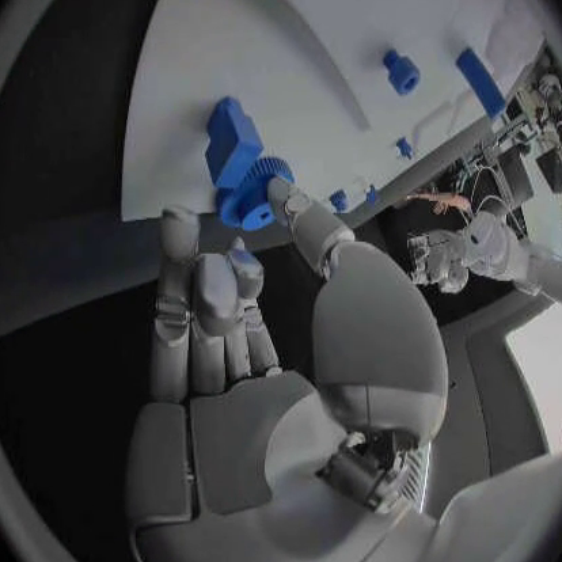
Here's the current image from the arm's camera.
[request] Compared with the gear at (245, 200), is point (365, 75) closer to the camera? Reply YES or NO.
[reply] YES
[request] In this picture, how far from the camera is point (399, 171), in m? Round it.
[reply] 0.27
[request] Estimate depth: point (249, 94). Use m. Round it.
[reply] 0.06
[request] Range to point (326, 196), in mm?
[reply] 224
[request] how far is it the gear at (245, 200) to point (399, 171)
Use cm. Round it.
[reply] 31
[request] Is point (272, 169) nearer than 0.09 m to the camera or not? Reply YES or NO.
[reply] NO
